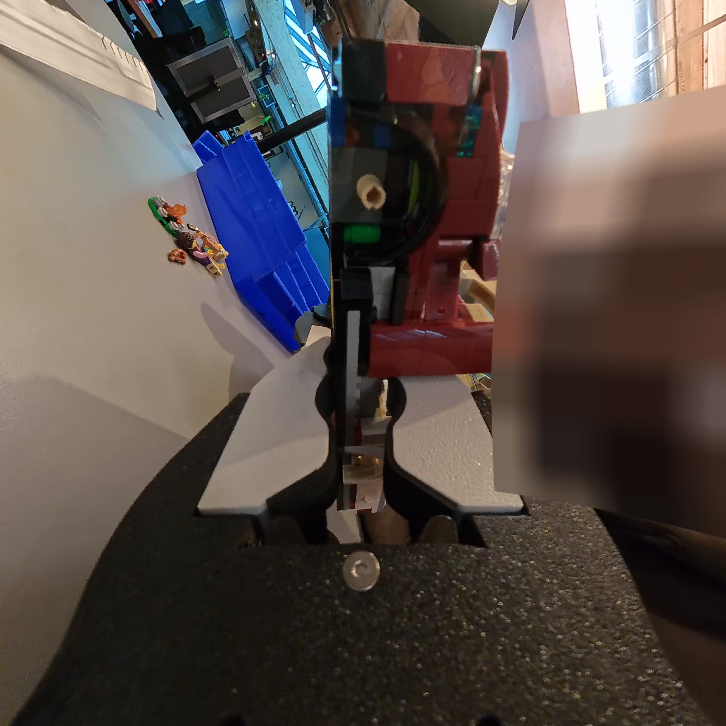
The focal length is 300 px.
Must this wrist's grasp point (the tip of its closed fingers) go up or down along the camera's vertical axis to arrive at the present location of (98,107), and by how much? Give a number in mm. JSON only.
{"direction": "up", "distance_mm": 196}

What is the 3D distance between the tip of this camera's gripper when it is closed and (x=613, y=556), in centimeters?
11.0

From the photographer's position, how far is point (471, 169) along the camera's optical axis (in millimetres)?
73

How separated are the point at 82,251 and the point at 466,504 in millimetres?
194

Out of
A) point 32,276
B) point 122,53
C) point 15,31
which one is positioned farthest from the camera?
point 122,53

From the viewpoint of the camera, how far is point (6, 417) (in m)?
0.08

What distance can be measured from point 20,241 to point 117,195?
0.378 ft

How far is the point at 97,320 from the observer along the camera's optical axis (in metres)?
0.13

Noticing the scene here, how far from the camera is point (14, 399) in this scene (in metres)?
0.09

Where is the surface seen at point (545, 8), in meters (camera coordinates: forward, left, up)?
(1.782, -1.065, 2.076)

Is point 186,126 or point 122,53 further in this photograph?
point 186,126

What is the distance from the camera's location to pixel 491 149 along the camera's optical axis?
7.2cm

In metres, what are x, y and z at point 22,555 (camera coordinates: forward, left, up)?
(0.073, 0.081, -0.046)

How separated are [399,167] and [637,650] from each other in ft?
0.32

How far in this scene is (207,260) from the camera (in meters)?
0.29

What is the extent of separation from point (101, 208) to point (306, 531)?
0.22m

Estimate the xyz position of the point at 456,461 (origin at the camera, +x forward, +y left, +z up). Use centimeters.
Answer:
(7.2, -2.2, -2.3)

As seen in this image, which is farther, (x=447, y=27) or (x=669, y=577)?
(x=447, y=27)

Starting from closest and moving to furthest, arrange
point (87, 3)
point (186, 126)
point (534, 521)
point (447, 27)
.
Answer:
point (534, 521)
point (87, 3)
point (447, 27)
point (186, 126)

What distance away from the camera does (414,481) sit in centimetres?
6.8

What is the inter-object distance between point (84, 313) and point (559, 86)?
2.79 m

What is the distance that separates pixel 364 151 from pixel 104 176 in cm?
22.5

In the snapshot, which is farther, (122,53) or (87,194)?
(122,53)

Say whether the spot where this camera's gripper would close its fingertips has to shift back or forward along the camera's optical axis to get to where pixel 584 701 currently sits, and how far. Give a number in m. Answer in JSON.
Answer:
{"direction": "back", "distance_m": 0.106}

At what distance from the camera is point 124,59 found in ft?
0.70

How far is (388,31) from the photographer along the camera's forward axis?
3.96 m

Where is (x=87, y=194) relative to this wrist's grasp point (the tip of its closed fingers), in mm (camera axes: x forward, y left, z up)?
(27, 154, 85)
